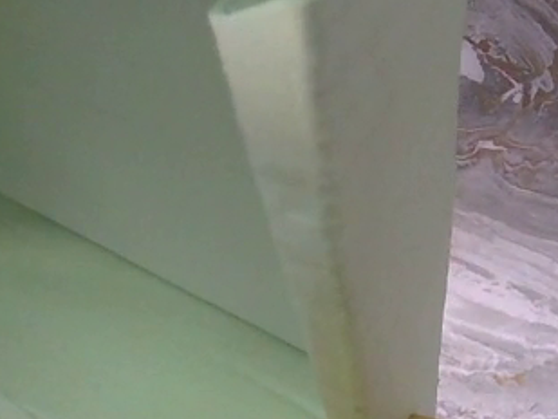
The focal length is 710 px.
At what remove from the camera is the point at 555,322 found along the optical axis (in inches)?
10.08

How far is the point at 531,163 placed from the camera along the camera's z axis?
26.5 cm

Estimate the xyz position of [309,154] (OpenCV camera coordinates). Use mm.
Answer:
(2, -4, 55)

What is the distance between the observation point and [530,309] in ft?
0.856

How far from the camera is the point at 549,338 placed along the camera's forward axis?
10.10 inches

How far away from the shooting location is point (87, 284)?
18.3 centimetres

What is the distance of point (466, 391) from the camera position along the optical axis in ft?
0.885

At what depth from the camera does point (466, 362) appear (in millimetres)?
271

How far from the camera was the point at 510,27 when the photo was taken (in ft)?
0.896

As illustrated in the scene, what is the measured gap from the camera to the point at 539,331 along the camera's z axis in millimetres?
259
